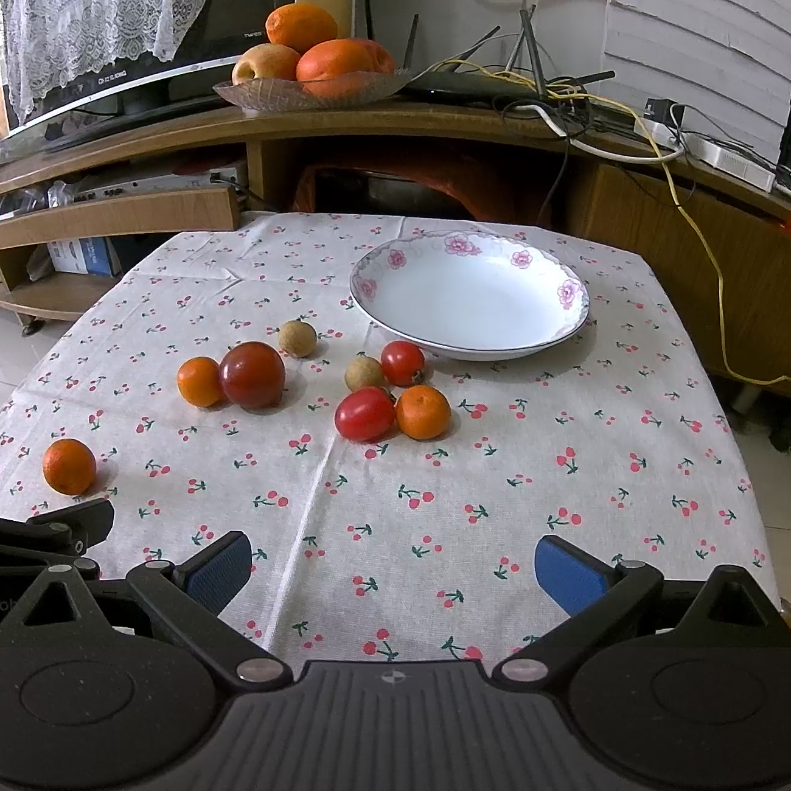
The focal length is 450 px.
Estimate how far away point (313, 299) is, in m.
0.37
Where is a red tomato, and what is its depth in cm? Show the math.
Pixel: (367, 413)
Edges: (336, 428), (392, 402)
Apparent size = √((392 − 336)² + (428 − 402)²) = 62 px
Physical size ≈ 3.6 cm
Distance = focal length × physical size ÷ apparent size = 450 × 3.6 ÷ 62 = 26.1 cm
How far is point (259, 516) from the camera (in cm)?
23.2
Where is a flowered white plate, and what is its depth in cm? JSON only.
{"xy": [461, 295], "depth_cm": 36.4}
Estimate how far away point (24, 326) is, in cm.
78.4
